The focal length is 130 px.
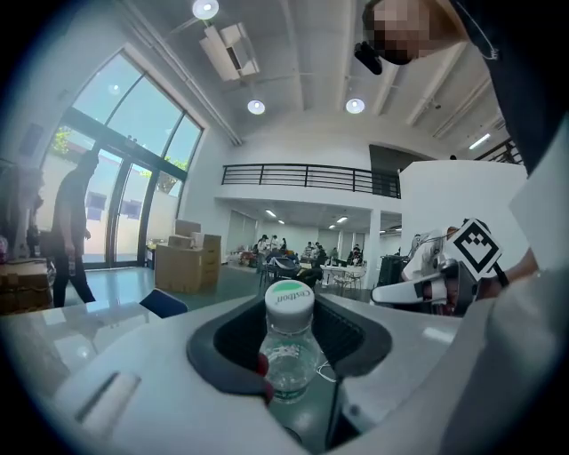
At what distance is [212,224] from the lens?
13.306 ft

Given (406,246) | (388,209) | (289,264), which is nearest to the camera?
(289,264)

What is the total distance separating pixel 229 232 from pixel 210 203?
5.117ft

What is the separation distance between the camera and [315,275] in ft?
6.80

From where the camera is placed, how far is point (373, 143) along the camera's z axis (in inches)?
131.35

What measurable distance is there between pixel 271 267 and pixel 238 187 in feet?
9.32

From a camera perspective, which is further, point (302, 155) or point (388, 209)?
point (302, 155)

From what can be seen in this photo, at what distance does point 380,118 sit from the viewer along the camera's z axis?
125.91 inches

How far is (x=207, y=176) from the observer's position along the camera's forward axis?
3554 mm

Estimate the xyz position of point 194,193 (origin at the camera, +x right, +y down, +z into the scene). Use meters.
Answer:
(-2.506, -1.005, 3.202)

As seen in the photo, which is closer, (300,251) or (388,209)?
(388,209)

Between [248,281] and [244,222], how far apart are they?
3.70 meters

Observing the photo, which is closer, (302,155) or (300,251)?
(302,155)

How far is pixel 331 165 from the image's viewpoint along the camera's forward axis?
11.699 ft

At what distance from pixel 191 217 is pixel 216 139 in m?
2.59

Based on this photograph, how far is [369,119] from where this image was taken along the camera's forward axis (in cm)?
329.9

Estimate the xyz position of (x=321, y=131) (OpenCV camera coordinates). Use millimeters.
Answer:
(1130, -3164, 3657)

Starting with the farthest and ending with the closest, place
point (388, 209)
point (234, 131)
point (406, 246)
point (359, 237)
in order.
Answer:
point (359, 237) → point (234, 131) → point (388, 209) → point (406, 246)

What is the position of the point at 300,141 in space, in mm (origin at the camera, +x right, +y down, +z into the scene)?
(470, -2773, 3765)

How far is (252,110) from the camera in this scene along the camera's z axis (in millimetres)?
3002

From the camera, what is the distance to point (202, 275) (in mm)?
2194

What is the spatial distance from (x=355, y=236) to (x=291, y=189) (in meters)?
4.33

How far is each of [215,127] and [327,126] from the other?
11.705 ft
